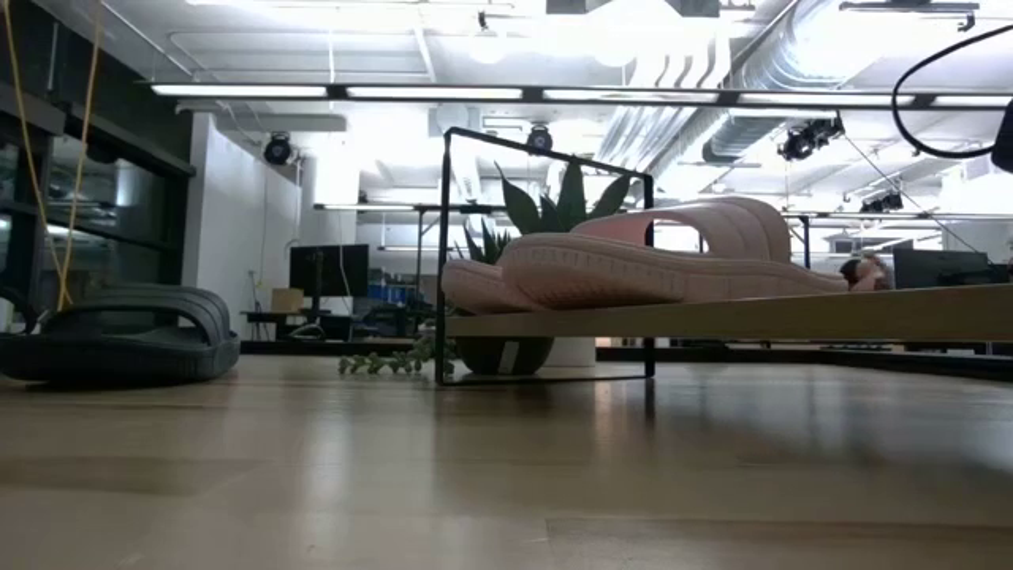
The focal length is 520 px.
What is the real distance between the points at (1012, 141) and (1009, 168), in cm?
1.6
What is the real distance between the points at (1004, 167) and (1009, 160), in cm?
0.6
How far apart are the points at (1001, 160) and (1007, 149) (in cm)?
0.8
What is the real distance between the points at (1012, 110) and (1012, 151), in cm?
2.3
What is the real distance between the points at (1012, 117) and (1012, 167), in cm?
2.8
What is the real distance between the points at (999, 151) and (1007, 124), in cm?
1.6
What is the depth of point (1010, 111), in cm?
29.6
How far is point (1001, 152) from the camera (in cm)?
30.7
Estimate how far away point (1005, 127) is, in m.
0.30
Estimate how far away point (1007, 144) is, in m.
0.30
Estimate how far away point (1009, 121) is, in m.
0.30
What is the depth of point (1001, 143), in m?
0.31
